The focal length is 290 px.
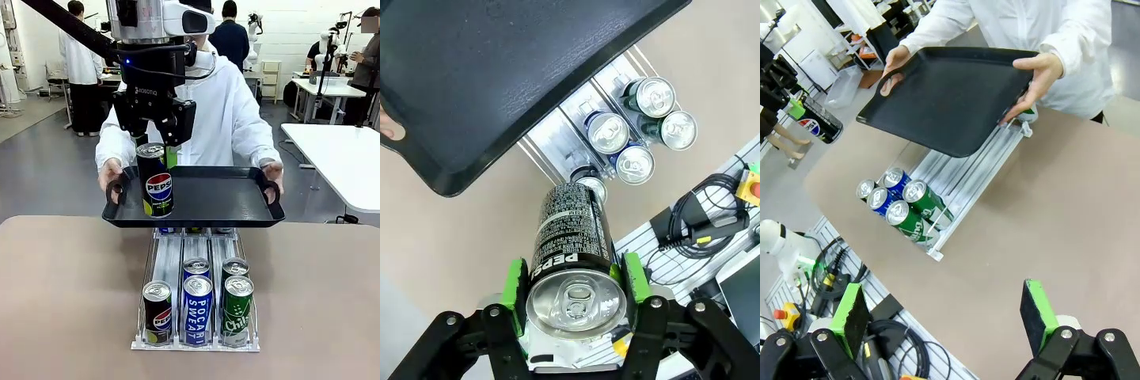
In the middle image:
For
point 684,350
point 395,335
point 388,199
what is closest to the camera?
point 684,350

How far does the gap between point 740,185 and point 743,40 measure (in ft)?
1.150

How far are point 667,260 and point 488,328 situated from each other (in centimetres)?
71.5

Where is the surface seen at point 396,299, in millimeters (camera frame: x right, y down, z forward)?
(-1272, 816, 1748)

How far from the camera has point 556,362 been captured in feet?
1.956

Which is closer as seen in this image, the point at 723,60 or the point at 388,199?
the point at 723,60

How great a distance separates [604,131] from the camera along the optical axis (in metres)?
0.348

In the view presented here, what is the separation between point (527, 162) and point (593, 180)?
0.165 meters

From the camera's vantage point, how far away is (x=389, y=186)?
1.698 ft

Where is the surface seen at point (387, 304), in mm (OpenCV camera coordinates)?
(-1397, 892, 1774)

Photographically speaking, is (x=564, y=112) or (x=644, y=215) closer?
(x=564, y=112)

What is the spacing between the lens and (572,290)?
0.413 feet

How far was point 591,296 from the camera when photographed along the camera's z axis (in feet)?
0.416

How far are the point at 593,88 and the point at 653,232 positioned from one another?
412 millimetres

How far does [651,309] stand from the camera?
0.326ft

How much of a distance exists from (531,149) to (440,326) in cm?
41.9

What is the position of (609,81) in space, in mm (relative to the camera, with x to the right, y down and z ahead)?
(69, -181, 458)

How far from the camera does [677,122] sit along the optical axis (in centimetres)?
34.4

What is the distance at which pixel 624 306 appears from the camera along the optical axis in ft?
0.421

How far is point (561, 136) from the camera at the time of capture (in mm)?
485

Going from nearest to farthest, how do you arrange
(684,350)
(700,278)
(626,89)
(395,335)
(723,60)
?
(684,350) < (626,89) < (723,60) < (700,278) < (395,335)

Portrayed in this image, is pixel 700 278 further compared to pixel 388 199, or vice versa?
pixel 700 278

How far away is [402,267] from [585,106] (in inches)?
21.27
